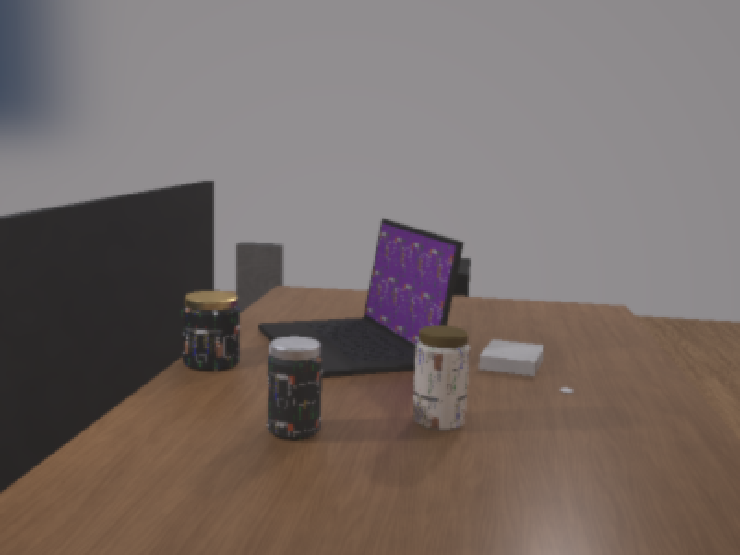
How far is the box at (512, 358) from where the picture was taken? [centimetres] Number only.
128

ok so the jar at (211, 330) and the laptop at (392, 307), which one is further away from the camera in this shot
laptop

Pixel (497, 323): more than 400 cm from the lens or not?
no

